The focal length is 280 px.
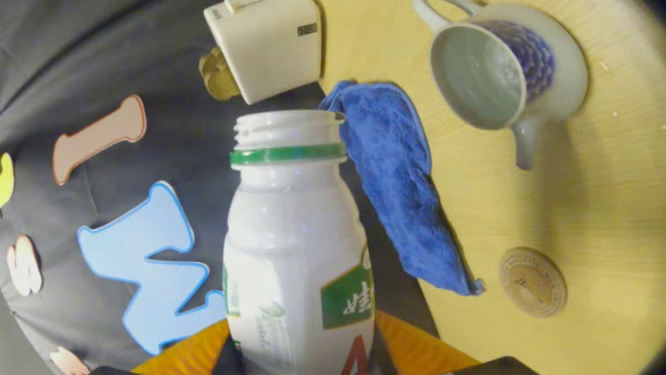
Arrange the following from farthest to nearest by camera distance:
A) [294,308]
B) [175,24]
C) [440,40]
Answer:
[175,24], [440,40], [294,308]

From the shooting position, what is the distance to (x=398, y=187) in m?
0.403

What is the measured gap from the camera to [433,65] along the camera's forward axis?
12.0cm

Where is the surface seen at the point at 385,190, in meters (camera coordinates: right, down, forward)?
(0.084, 0.005, 0.427)

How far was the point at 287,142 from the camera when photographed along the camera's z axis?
8.1 centimetres

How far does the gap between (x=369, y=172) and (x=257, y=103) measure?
10.52 inches

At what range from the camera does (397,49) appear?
28.4 centimetres

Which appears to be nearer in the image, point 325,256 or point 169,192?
point 325,256

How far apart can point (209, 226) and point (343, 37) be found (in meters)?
0.437

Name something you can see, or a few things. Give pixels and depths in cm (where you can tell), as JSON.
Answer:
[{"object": "bottle", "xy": [297, 284], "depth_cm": 7.8}, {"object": "blue cloth", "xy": [405, 188], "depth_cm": 39.1}, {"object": "round coaster", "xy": [532, 282]}]

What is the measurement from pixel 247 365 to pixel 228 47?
0.361 metres

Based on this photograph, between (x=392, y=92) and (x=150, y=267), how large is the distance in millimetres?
532

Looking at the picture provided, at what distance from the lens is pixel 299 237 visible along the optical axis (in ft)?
0.262

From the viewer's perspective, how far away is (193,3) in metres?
0.371

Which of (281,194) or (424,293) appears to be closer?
(281,194)

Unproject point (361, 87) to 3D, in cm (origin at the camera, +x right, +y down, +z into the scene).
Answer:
(4.4, -16.1, 36.6)

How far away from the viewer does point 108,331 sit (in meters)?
0.378

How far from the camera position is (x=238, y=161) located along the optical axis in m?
0.084
